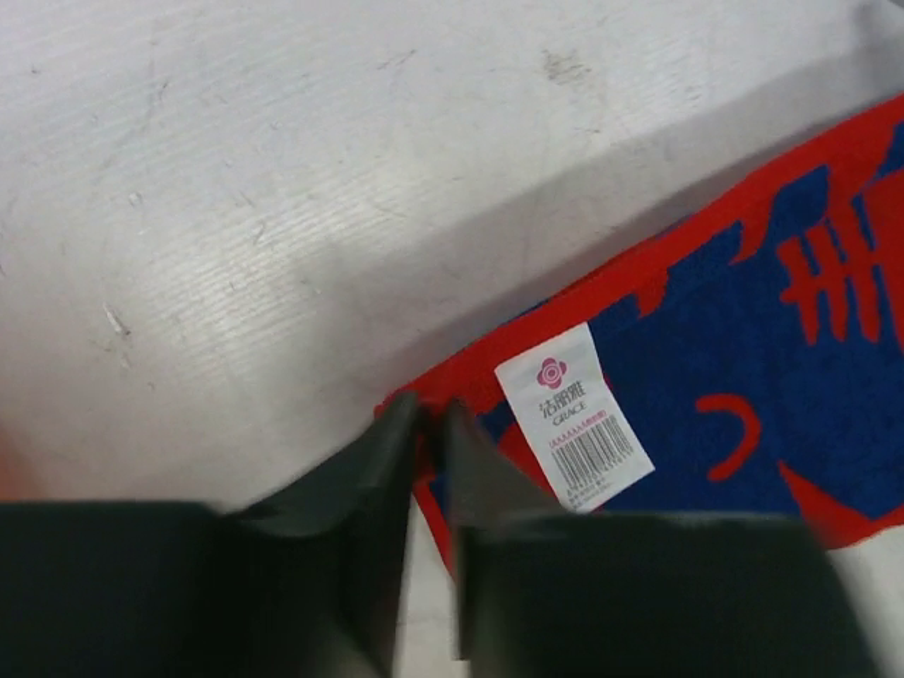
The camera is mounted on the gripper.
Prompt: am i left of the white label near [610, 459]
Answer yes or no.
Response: Yes.

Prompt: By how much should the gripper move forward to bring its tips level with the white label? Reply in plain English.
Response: Approx. 3.2 cm.

